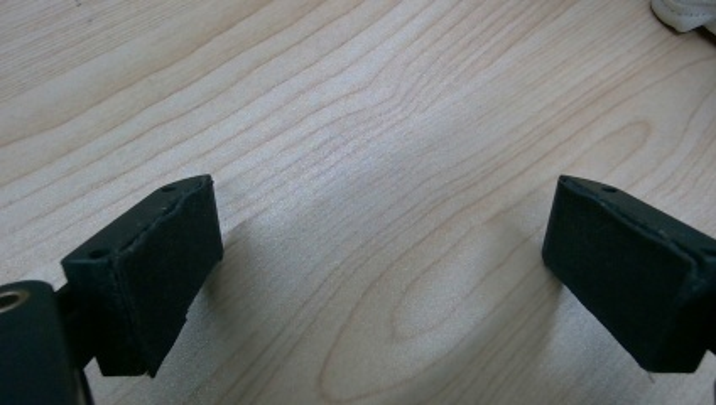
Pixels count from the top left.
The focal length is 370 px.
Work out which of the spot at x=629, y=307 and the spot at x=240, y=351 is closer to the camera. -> The spot at x=629, y=307.
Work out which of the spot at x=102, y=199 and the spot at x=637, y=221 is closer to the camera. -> The spot at x=637, y=221.
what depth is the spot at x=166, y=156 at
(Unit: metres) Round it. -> Its depth is about 0.11 m.
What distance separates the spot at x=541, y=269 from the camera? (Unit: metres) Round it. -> 0.10 m or so.
